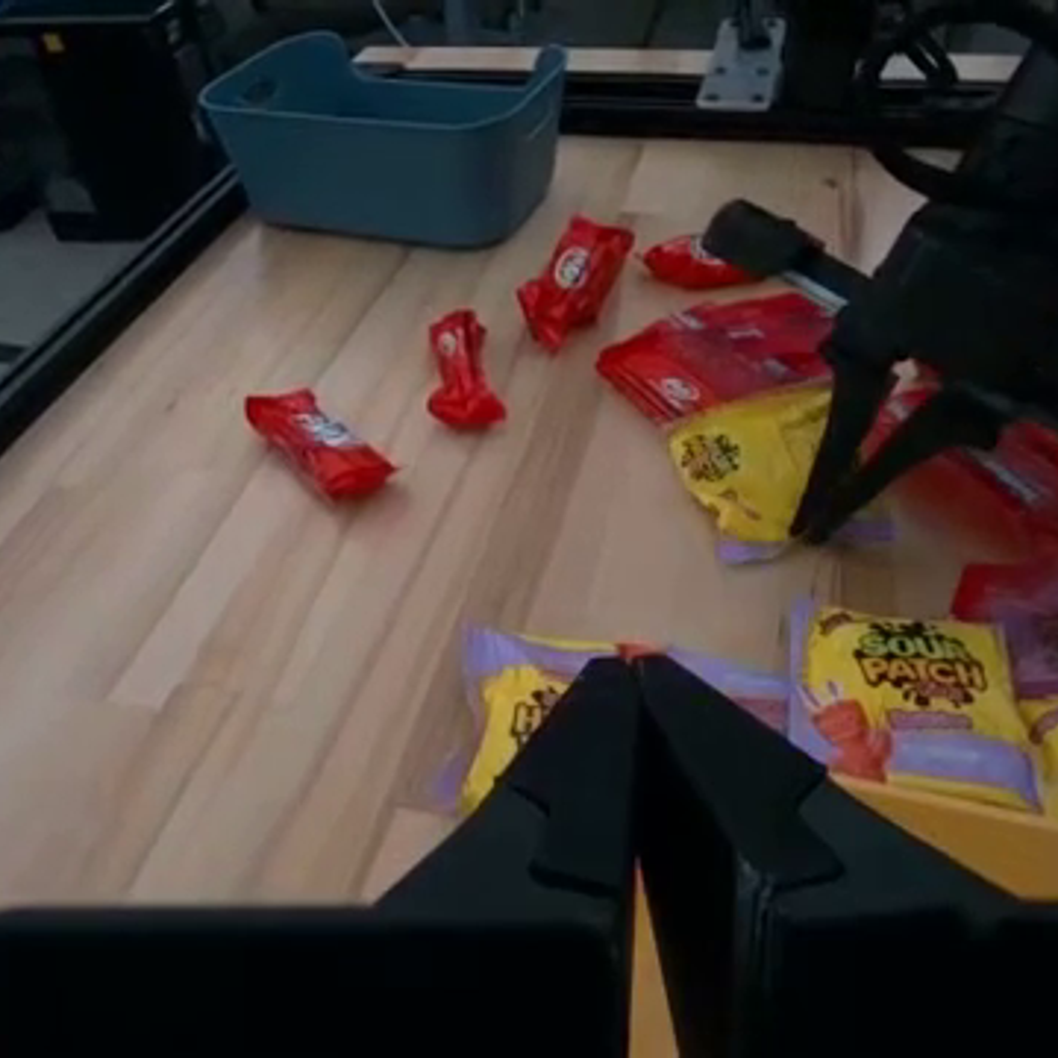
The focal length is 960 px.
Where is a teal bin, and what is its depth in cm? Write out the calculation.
Position in the image: (404, 160)
Edges: (214, 128), (554, 150)
Size in the image = √((554 − 214)² + (150 − 128)²) = 341 px
Actual size ≈ 20.1 cm
Distance from the camera = focal length × actual size ÷ size in the image = 960 × 20.1 ÷ 341 = 56.6 cm
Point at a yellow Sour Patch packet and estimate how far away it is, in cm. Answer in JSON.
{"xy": [745, 445], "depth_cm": 40.2}
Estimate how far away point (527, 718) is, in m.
0.303
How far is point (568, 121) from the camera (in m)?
0.679
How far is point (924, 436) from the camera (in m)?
0.331
